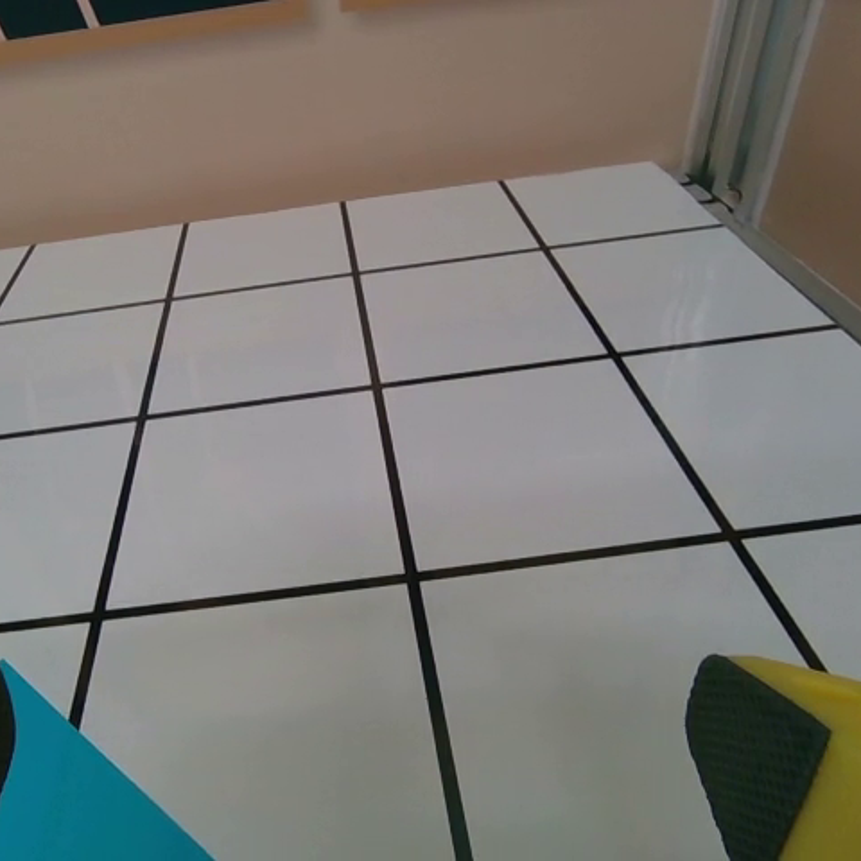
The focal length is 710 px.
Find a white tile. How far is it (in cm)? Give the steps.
Pixel: (269, 721)
Endpoints: (113, 759), (427, 723)
Apparent size = sqrt((427 - 113)^2 + (759 - 723)^2) = 316 px
Real size: about 8.4 cm
Distance = focal length * real size / apparent size = 710 * 8.4 / 316 = 18.9 cm
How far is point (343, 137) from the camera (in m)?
0.443
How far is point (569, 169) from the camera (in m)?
0.463
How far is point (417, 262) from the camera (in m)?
0.378
